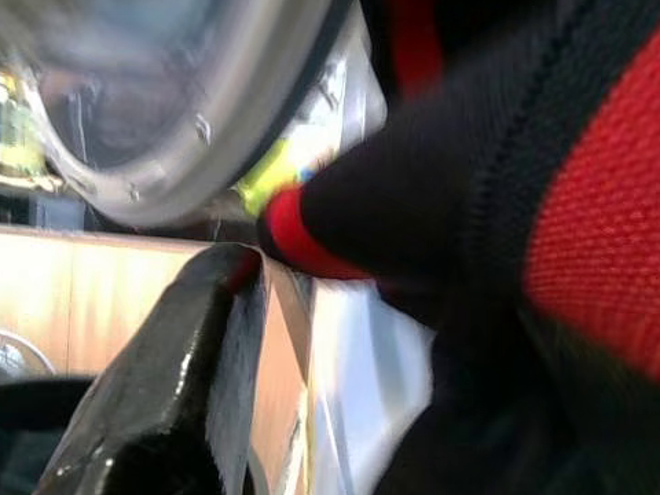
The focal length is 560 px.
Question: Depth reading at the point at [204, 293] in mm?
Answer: 75 millimeters

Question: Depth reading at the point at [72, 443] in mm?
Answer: 60 millimeters

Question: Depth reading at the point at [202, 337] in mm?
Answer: 66 millimeters

